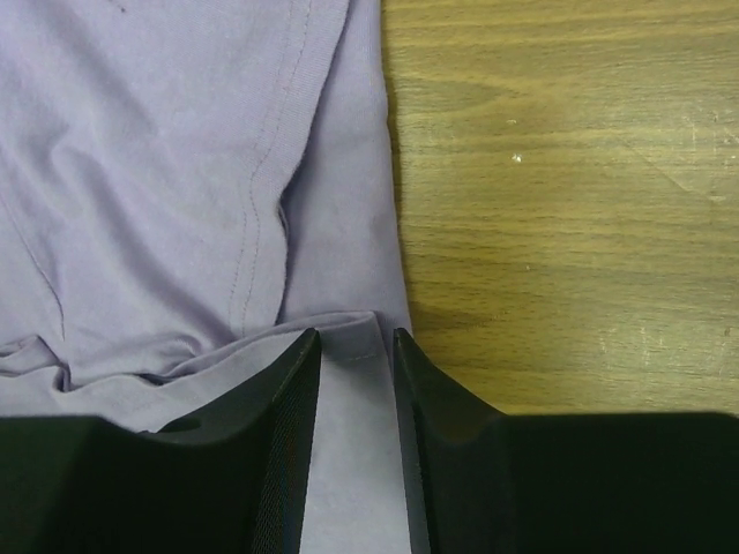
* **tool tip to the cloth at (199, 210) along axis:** 5 cm
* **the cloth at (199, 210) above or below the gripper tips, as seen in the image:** Above
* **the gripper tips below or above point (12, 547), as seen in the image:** Above
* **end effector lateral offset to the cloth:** Left: 6 cm
